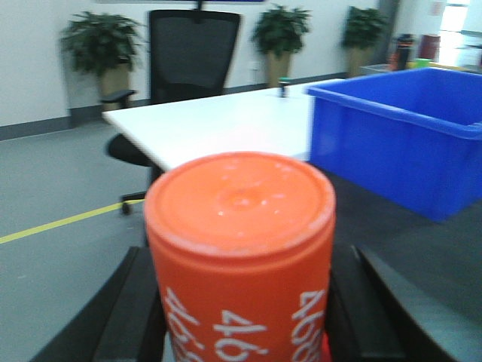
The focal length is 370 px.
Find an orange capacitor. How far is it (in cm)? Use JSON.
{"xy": [239, 256], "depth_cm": 7.1}
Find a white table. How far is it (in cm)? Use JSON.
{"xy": [219, 124], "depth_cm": 144.0}
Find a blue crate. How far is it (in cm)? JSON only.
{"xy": [391, 143], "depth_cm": 64.3}
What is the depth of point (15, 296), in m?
1.683
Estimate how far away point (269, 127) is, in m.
1.416
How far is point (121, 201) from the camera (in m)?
2.318
